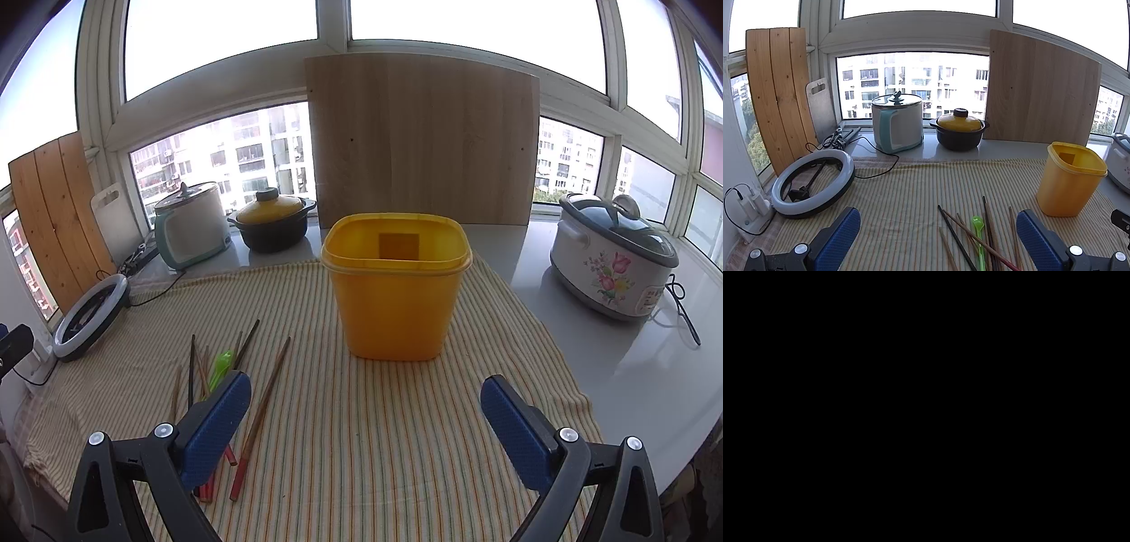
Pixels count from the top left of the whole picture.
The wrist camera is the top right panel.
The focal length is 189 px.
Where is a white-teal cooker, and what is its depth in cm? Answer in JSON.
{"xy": [897, 124], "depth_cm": 53.4}
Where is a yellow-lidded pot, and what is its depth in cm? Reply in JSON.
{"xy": [957, 130], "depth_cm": 57.3}
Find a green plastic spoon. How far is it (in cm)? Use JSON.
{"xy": [979, 248], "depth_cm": 29.3}
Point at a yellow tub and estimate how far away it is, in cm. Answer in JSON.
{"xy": [1070, 181], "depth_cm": 29.7}
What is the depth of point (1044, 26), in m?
0.562
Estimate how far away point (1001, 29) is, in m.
0.533
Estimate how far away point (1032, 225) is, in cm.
8.3
